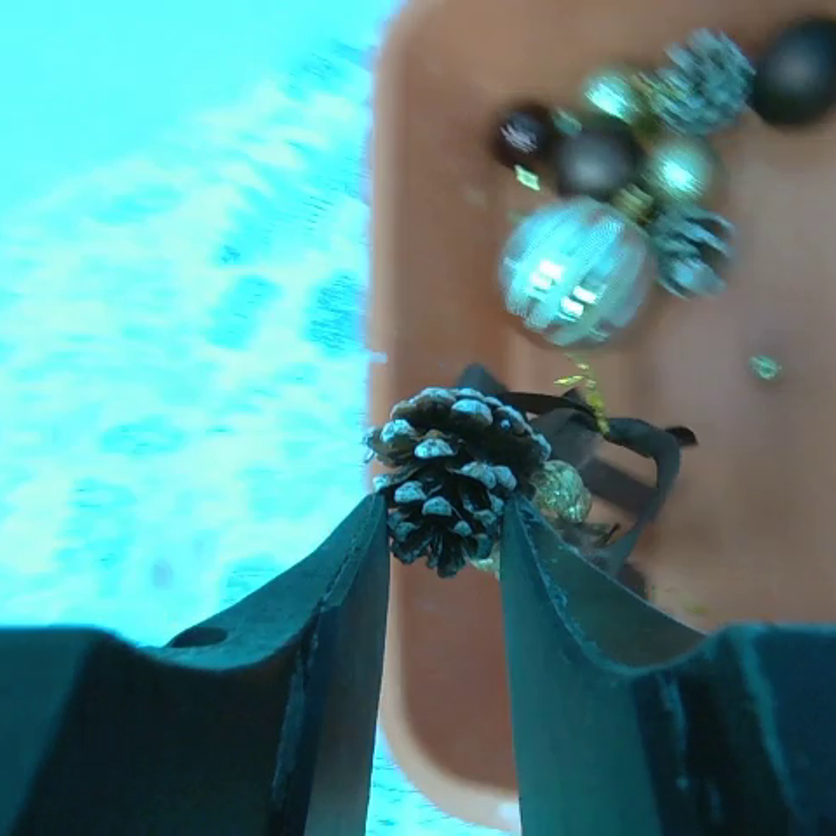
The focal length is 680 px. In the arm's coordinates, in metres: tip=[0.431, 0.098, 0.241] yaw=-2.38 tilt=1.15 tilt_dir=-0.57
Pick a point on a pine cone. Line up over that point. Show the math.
Pine cone: pixel (699, 96)
Going straight down, the gripper lands at: (441, 514)
Error right in the image ≈ 0.044 m
Error up in the image ≈ 0.208 m
Image right, in the arm's axes = (cos(yaw), sin(yaw)) = (cos(-2.38), sin(-2.38)) = (-0.724, -0.690)
Image up, in the arm's axes = (-sin(yaw), cos(yaw)) = (0.690, -0.724)
Move = error right × image right + error up × image up = 0.044 × (-0.724, -0.690) + 0.208 × (0.690, -0.724) = (0.112, -0.181) m
Goal = tip + move = (0.431, 0.098) + (0.112, -0.181) = (0.543, -0.083) m
Length of the move = √(0.112² + (-0.181)²) = 0.213 m
Lined up before the move (within 0.02 m)? 0.213 ≥ 0.02, so no
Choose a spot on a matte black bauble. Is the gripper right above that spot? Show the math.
Matte black bauble: pixel (809, 68)
Going straight down, the gripper lands at: (441, 514)
Error right in the image ≈ 0.091 m
Error up in the image ≈ 0.202 m
Image right, in the arm's axes = (cos(yaw), sin(yaw)) = (cos(-2.38), sin(-2.38)) = (-0.724, -0.690)
Image up, in the arm's axes = (-sin(yaw), cos(yaw)) = (0.690, -0.724)
Move = error right × image right + error up × image up = 0.091 × (-0.724, -0.690) + 0.202 × (0.690, -0.724) = (0.073, -0.209) m
Goal = tip + move = (0.431, 0.098) + (0.073, -0.209) = (0.504, -0.111) m
Length of the move = √(0.073² + (-0.209)²) = 0.221 m
Lined up (within 0.02 m)? 0.221 ≥ 0.02, so no
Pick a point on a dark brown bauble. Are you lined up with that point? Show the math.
Dark brown bauble: pixel (525, 131)
Going straight down, the gripper lands at: (441, 514)
Error right in the image ≈ -0.045 m (measured in the arm's xy plane; from this camera angle, the point appears right of the landing spot)
Error up in the image ≈ 0.222 m
Image right, in the arm's axes = (cos(yaw), sin(yaw)) = (cos(-2.38), sin(-2.38)) = (-0.724, -0.690)
Image up, in the arm's axes = (-sin(yaw), cos(yaw)) = (0.690, -0.724)
Move = error right × image right + error up × image up = -0.045 × (-0.724, -0.690) + 0.222 × (0.690, -0.724) = (0.186, -0.130) m
Goal = tip + move = (0.431, 0.098) + (0.186, -0.130) = (0.617, -0.032) m
Length of the move = √(0.186² + (-0.130)²) = 0.227 m
Lined up (within 0.02 m)? 0.227 ≥ 0.02, so no
